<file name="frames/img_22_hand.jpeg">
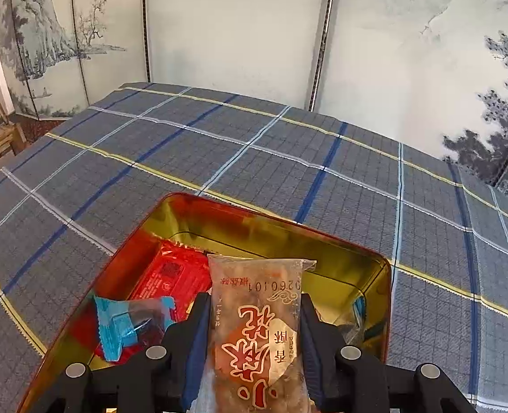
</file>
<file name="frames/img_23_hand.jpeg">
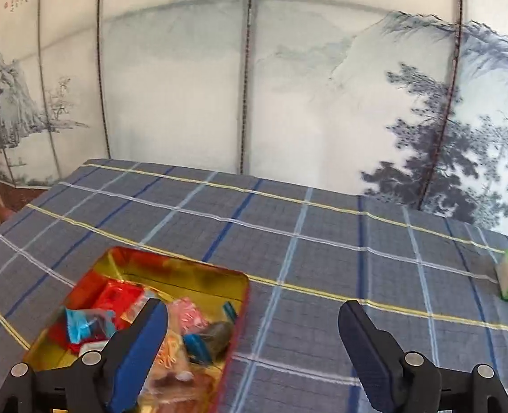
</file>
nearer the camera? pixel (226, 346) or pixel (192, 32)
Pixel (226, 346)
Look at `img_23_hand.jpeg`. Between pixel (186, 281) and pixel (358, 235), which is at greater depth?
Pixel (358, 235)
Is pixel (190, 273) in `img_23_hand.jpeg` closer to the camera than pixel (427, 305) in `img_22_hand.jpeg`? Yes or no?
No
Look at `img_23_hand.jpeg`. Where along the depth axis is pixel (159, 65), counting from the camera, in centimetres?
66.5 cm
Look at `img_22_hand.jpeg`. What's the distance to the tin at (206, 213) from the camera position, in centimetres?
20.7 cm
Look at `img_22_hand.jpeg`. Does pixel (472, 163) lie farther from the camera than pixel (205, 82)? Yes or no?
No
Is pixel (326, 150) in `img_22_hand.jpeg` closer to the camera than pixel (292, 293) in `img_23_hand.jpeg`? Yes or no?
No
